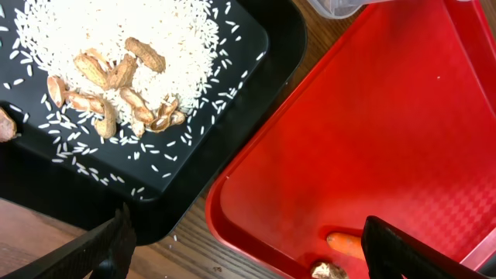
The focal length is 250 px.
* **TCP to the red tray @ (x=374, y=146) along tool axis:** 15.0 centimeters
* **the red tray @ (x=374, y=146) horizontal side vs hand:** right
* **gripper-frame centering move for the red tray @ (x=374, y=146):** right 12.5 centimeters; down 4.2 centimeters
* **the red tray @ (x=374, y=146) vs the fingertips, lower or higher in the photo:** higher
